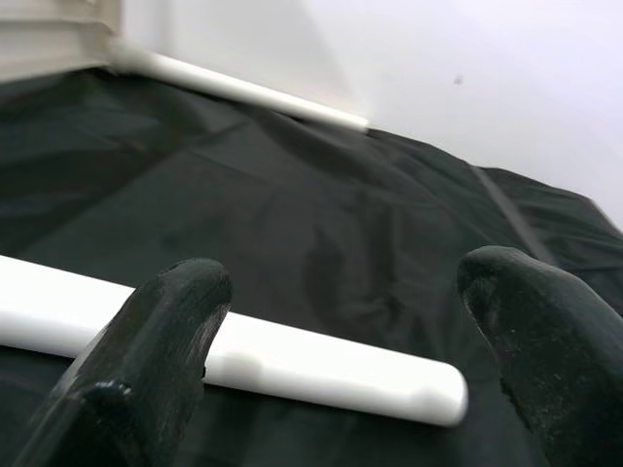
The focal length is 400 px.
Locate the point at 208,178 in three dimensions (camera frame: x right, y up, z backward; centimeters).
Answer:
(-7.8, 3.8, -31.0)

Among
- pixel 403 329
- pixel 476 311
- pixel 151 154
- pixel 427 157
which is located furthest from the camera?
pixel 427 157

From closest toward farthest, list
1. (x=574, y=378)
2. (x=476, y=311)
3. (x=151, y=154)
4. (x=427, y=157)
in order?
(x=574, y=378), (x=476, y=311), (x=151, y=154), (x=427, y=157)

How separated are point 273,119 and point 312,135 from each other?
7.0cm

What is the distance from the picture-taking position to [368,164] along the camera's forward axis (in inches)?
16.07

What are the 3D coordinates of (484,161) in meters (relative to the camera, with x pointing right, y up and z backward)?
(0.255, 0.095, -0.569)

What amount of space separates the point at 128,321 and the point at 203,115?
0.424m

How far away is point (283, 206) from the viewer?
30.1 centimetres

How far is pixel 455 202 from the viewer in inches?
15.28

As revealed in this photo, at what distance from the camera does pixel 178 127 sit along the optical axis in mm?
390

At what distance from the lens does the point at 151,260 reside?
0.705 ft

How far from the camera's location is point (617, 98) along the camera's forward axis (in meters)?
0.509

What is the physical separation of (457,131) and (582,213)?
0.193 metres

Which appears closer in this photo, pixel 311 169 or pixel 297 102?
pixel 311 169

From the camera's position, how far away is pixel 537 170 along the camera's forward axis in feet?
1.828

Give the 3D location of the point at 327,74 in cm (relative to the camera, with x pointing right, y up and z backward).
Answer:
(2.8, 22.0, -56.6)

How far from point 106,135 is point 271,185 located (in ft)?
0.470

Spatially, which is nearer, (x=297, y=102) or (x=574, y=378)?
(x=574, y=378)

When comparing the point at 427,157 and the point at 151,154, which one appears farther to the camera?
the point at 427,157

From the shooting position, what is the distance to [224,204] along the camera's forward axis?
0.927 feet

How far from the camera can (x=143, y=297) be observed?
0.072 m

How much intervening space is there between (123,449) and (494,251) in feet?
0.269

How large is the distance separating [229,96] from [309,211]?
324 millimetres
